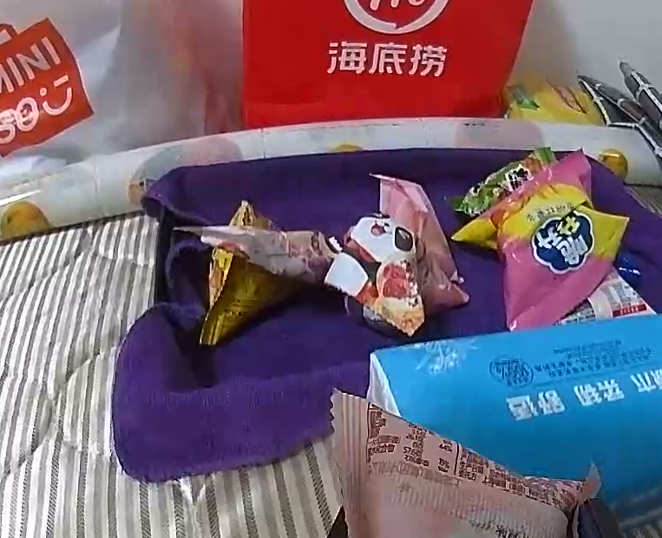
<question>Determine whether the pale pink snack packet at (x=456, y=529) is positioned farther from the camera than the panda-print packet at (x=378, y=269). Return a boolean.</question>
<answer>False</answer>
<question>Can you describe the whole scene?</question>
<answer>Colourful snack packets lie on a purple cloth spread over a striped, quilted surface. A red bag with white Chinese characters and a white bag with a red logo stand at the back. A blue package and a pale pink packet are in the foreground.</answer>
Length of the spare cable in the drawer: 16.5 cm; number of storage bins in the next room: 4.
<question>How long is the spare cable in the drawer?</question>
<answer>16.5 cm</answer>
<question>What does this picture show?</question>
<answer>It shows several small snack packets on a purple cloth, with bags behind them and a blue package in front.</answer>
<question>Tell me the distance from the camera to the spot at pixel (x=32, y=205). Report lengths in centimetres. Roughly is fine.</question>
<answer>34 centimetres</answer>
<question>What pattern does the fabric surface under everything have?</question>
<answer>It has thin grey and brown stripes on a pale background.</answer>
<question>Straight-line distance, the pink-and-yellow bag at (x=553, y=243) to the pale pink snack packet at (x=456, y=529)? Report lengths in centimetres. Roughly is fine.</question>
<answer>22 centimetres</answer>
